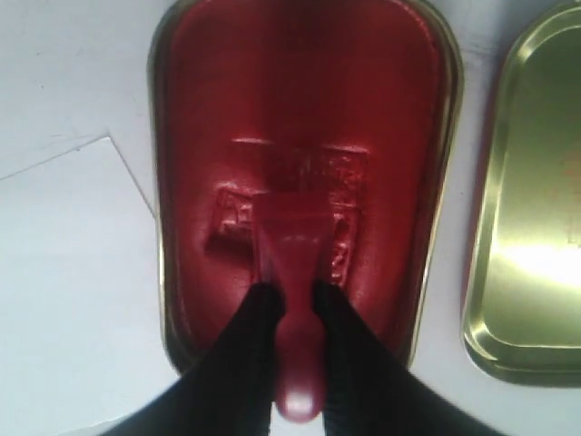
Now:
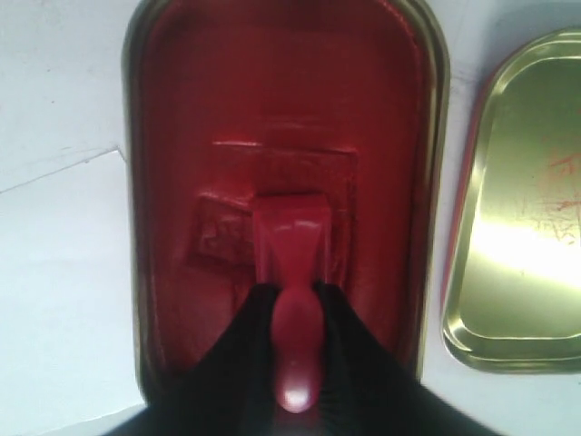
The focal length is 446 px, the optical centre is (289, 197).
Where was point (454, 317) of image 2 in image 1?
[476, 321]
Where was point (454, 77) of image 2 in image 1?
[468, 52]
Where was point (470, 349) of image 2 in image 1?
[496, 358]
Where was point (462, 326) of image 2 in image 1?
[486, 332]
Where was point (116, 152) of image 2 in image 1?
[107, 139]
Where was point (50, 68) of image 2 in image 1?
[39, 52]
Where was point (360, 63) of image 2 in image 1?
[361, 35]
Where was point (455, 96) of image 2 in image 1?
[469, 73]
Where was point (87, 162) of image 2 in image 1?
[79, 150]
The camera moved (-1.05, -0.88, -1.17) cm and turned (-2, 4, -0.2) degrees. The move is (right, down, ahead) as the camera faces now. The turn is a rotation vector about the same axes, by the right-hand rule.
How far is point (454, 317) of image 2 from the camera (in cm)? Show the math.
In image 1: (476, 321)
Lens distortion: small
Corrected for the turn = (476, 321) rotated by (2, -4, 0.2) degrees = (439, 302)
Disparity in x = 439 - 454 = -15 px
Pixels from centre = 439 - 289 = 150 px
Depth = (focal length · move right - pixels from centre · move ahead) / disparity = (446 · (-1.05) - 150 · (-1.17)) / (-15) = (-468.3 - (-175.5)) / (-15) = -292.8 / (-15) = 19.5 cm
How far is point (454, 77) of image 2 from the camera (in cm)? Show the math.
In image 1: (468, 52)
Lens distortion: small
Corrected for the turn = (468, 52) rotated by (2, -4, 0.2) degrees = (435, 39)
Disparity in y = 39 - 77 = -38 px
Pixels from centre = 39 - 197 = -158 px
Depth = (focal length · move down - pixels from centre · move ahead) / disparity = (446 · (-0.88) - (-158) · (-1.17)) / (-38) = (-392.48 - 184.86) / (-38) = -577.34 / (-38) = 15.2 cm
